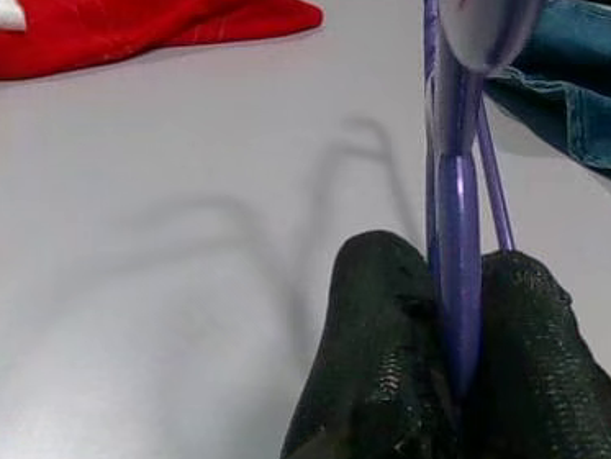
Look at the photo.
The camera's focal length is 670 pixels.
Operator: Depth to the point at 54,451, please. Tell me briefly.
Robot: Looks like 16 cm.
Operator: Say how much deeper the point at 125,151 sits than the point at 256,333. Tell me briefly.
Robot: About 8 cm further away.
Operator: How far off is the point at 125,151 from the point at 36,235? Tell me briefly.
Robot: I get 6 cm.
